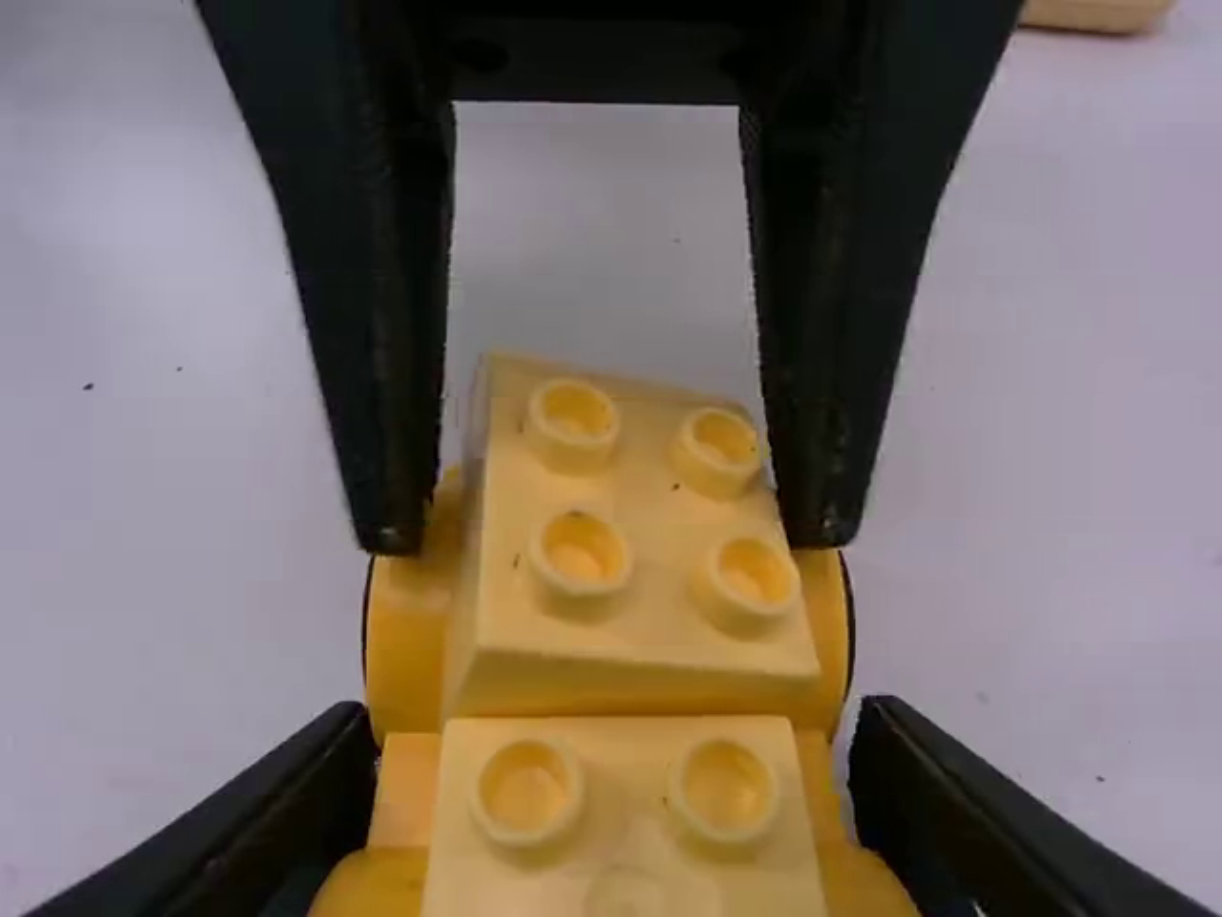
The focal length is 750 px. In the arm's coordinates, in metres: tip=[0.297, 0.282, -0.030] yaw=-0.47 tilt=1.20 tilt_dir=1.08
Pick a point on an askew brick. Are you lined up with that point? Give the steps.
Askew brick: pixel (631, 545)
Going straight down, the gripper lands at: (618, 742)
Offset right in the picture ≈ -0.001 m
Offset up in the picture ≈ 0.003 m
Picture right, in the arm's axes = (cos(yaw), sin(yaw)) = (cos(-0.47), sin(-0.47)) = (0.892, -0.453)
Picture up, in the arm's axes = (-sin(yaw), cos(yaw)) = (0.453, 0.892)
Move = offset right × picture right + offset up × picture up = -0.001 × (0.892, -0.453) + 0.003 × (0.453, 0.892) = (0.000, 0.003) m
Goal = tip + move = (0.297, 0.282) + (0.000, 0.003) = (0.297, 0.285) m
Length of the move = √(0.000² + 0.003²) = 0.003 m
Lined up (within 0.02 m)? 0.003 < 0.02, so yes
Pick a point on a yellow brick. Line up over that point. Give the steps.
Yellow brick: pixel (621, 820)
Going straight down, the gripper lands at: (618, 742)
Offset right in the picture ≈ -0.002 m
Offset up in the picture ≈ -0.019 m
Picture right, in the arm's axes = (cos(yaw), sin(yaw)) = (cos(-0.47), sin(-0.47)) = (0.892, -0.453)
Picture up, in the arm's axes = (-sin(yaw), cos(yaw)) = (0.453, 0.892)
Move = offset right × picture right + offset up × picture up = -0.002 × (0.892, -0.453) + (-0.019) × (0.453, 0.892) = (-0.010, -0.016) m
Goal = tip + move = (0.297, 0.282) + (-0.010, -0.016) = (0.287, 0.266) m
Length of the move = √((-0.010)² + (-0.016)²) = 0.019 m
Lined up before moving (within 0.02 m)? 0.019 < 0.02, so yes
